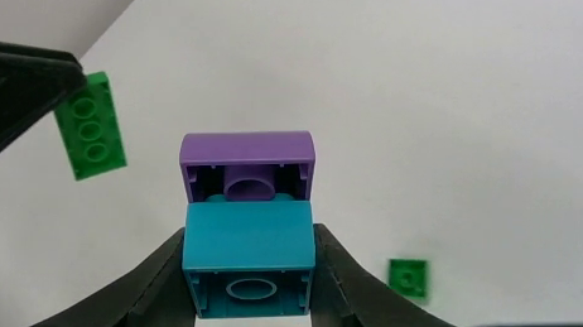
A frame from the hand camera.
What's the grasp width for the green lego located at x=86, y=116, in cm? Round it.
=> 3 centimeters.
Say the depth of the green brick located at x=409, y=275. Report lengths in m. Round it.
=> 0.40 meters.
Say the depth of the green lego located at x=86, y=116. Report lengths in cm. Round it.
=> 26 centimeters.
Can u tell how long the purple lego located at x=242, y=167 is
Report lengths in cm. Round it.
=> 3 centimeters.
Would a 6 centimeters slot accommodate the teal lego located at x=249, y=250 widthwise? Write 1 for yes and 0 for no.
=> 1
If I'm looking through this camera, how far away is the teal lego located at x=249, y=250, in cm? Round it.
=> 12 centimeters.
